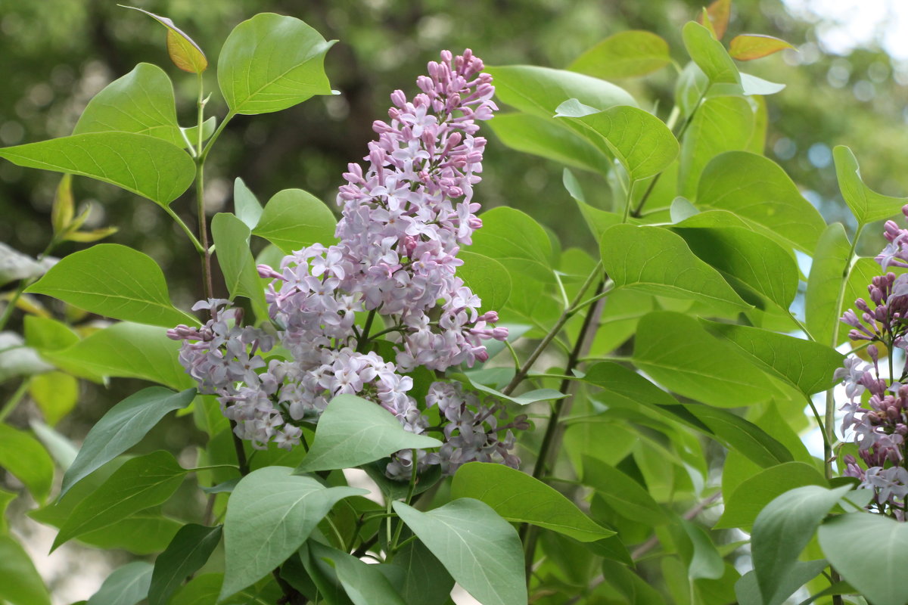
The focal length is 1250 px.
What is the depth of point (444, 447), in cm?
47.1
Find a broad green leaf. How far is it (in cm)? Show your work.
Position in the image: (113, 286)
Endpoints: (45, 273), (198, 320)
Apparent span = sqrt((198 - 45)**2 + (320 - 273)**2) = 160 px
Actual span ~ 6.2 cm
Depth = focal length * actual span / apparent span = 1250 * 6.2 / 160 = 48.4 cm
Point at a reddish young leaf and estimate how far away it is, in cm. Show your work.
Position in the image: (180, 45)
Endpoints: (122, 4), (203, 71)
Apparent span = sqrt((203 - 122)**2 + (71 - 4)**2) = 105 px
Actual span ~ 4.2 cm
Depth = focal length * actual span / apparent span = 1250 * 4.2 / 105 = 50.0 cm
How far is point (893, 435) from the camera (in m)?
0.432
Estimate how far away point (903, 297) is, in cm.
45.0
